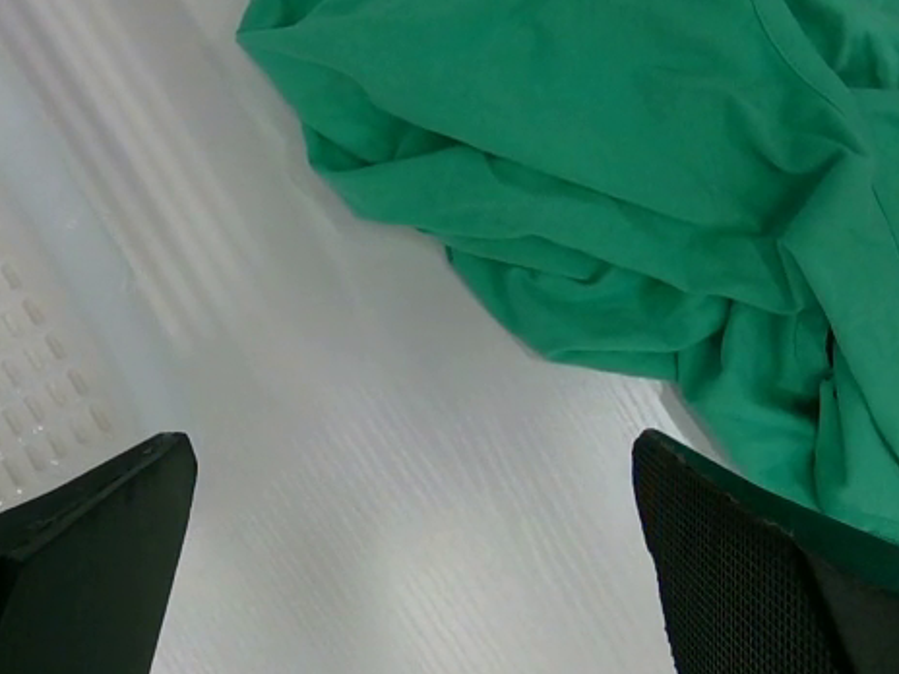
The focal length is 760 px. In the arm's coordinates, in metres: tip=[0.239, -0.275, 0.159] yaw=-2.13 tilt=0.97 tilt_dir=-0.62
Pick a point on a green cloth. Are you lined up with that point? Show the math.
Green cloth: at (673, 124)
Going straight down, the gripper lands at: (384, 438)
Offset right in the picture ≈ 0.096 m
Offset up in the picture ≈ 0.105 m
Picture right, in the arm's axes = (cos(yaw), sin(yaw)) = (cos(-2.13), sin(-2.13)) = (-0.531, -0.848)
Picture up, in the arm's axes = (-sin(yaw), cos(yaw)) = (0.848, -0.531)
Move = offset right × picture right + offset up × picture up = 0.096 × (-0.531, -0.848) + 0.105 × (0.848, -0.531) = (0.038, -0.137) m
New position = tip + move = (0.239, -0.275) + (0.038, -0.137) = (0.277, -0.412) m
Length of the move = √(0.038² + (-0.137)²) = 0.142 m
Lined up (within 0.02 m)? 0.142 ≥ 0.02, so no
